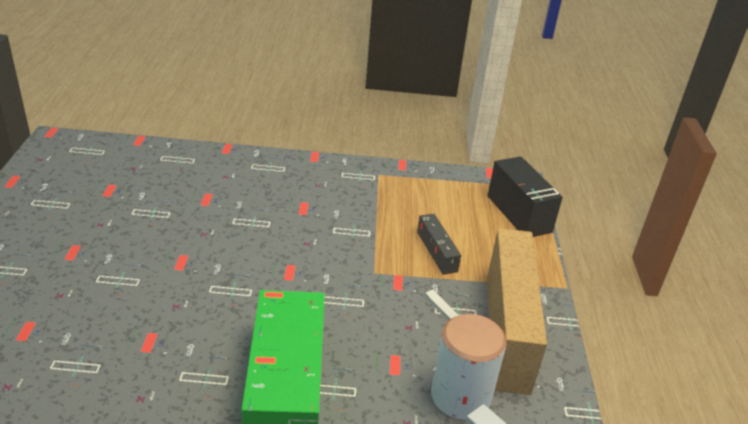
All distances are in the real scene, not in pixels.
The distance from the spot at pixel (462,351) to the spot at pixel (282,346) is 0.207 metres.
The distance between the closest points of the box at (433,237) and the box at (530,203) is 0.134 metres.
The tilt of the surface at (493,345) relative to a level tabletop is 0 deg.
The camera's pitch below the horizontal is 36 deg.
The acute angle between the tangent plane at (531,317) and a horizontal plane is 0 deg.
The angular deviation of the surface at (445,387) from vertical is 0 deg.
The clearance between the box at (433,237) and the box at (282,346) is 0.214 metres.
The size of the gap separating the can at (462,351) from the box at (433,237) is 0.188 metres.
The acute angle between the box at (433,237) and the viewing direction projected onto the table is 22 deg.
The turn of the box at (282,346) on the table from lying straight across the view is 89 deg.
